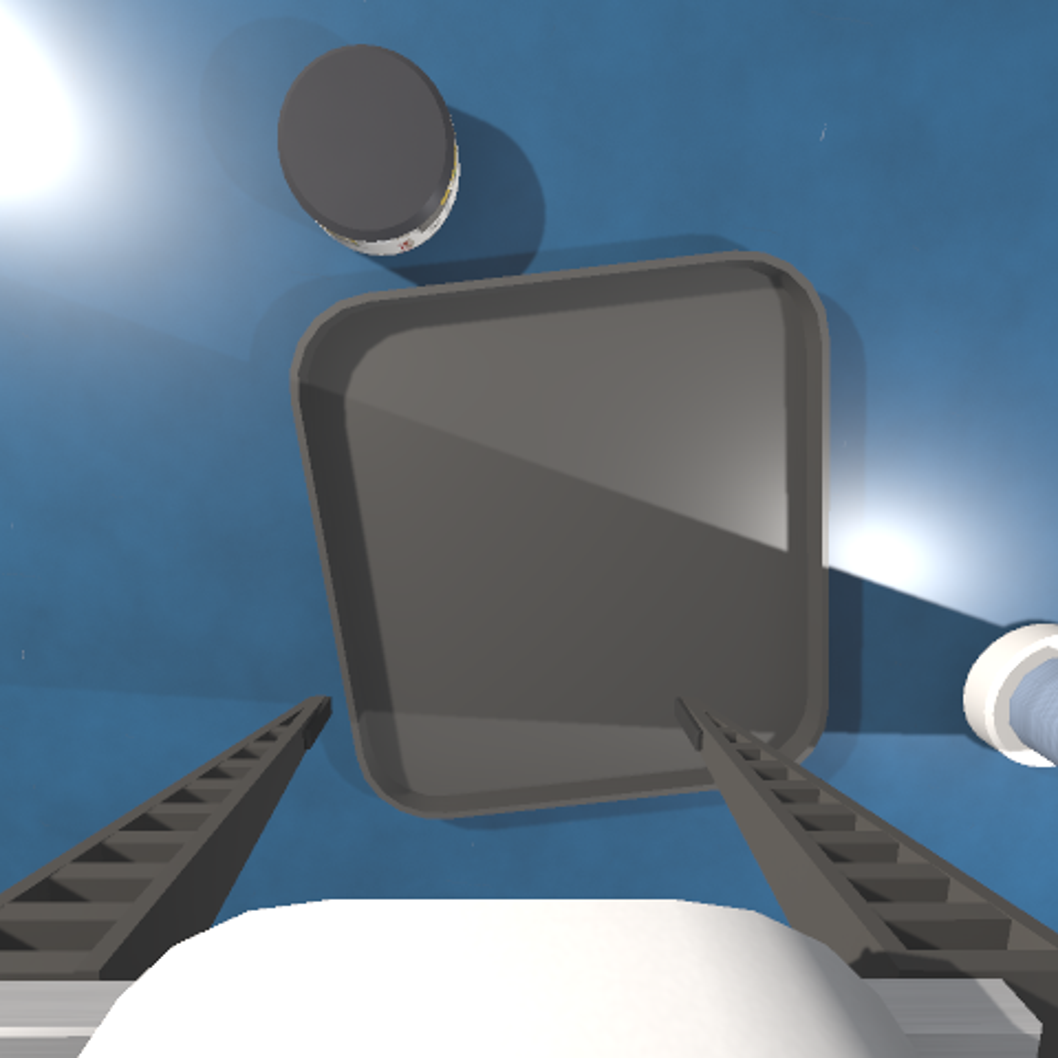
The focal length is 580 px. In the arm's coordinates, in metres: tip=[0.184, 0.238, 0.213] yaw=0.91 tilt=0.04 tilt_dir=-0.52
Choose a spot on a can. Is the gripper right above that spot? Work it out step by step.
Can: pixel (369, 148)
Where the gripper would land: (502, 530)
Gap right in the picture ~ -0.064 m
Gap up in the picture ~ 0.191 m
Picture right, in the arm's axes = (cos(yaw), sin(yaw)) = (cos(0.91), sin(0.91)) = (0.614, 0.790)
Picture up, in the arm's axes = (-sin(yaw), cos(yaw)) = (-0.790, 0.614)
Move = gap right * picture right + gap up * picture up = -0.064 * (0.614, 0.790) + 0.191 * (-0.790, 0.614) = (-0.190, 0.067) m
Target = tip + move = (0.184, 0.238) + (-0.190, 0.067) = (-0.006, 0.305) m
Length of the move = sqrt((-0.190)**2 + 0.067**2) = 0.201 m
Lined up (within 0.02 m)? 0.201 >= 0.02, so no
